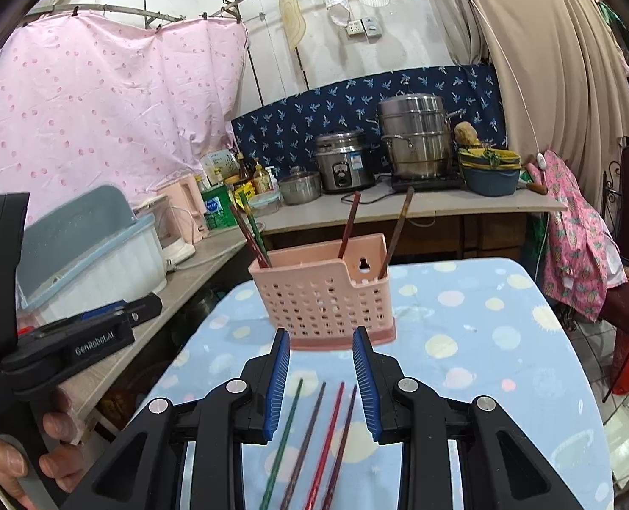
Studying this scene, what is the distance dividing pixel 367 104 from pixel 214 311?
1.123m

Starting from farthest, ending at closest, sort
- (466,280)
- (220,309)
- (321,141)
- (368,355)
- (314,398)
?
1. (321,141)
2. (220,309)
3. (466,280)
4. (314,398)
5. (368,355)

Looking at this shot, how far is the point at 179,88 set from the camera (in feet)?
3.117

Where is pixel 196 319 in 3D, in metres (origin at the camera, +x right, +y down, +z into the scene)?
(-0.369, 0.194, 0.741)

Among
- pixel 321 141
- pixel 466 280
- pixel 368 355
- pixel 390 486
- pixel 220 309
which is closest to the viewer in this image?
pixel 368 355

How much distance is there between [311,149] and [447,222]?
823 mm

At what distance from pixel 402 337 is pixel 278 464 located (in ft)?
0.807

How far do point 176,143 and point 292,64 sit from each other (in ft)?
2.528

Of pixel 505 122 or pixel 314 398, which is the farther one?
pixel 505 122

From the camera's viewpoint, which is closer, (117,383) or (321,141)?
(117,383)

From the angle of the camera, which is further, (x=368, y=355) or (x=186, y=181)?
(x=186, y=181)

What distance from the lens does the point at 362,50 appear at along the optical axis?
1.054 metres

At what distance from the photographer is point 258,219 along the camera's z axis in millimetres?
1041

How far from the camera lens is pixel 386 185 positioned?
1.075 m

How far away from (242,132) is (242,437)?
1.552 metres

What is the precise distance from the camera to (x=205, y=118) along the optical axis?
3.646 ft

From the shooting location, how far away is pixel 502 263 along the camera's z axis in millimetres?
444

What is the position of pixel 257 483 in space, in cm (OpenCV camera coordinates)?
(-6.5, 24.9, 20.0)

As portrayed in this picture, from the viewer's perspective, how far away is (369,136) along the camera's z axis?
1.187 meters

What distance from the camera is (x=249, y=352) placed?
413 millimetres

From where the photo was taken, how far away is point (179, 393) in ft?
1.136

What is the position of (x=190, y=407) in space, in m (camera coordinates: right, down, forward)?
(-0.040, 0.048, 0.067)

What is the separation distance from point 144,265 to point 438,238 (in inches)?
35.25
